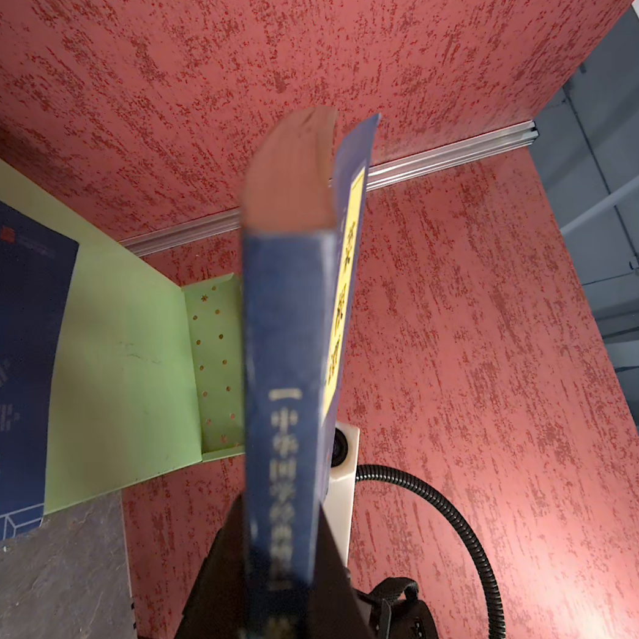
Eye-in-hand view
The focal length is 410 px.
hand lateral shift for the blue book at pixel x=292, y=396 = Right 0.002 metres
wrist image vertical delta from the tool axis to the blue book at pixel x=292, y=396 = Up 0.051 metres
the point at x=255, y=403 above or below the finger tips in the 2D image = Above
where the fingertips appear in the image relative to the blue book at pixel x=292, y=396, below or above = Below
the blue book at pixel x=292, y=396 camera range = 0.053 metres
